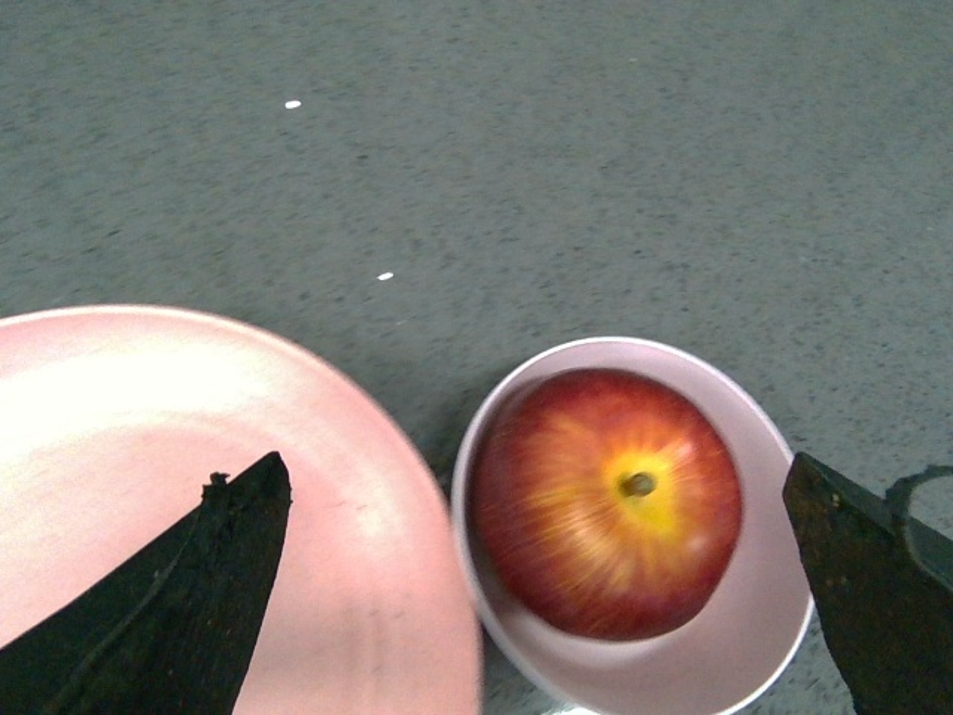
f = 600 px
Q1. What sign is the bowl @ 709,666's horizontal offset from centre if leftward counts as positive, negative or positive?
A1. negative

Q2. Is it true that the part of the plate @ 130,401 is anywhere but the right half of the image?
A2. yes

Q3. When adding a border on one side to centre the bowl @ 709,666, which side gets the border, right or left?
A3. right

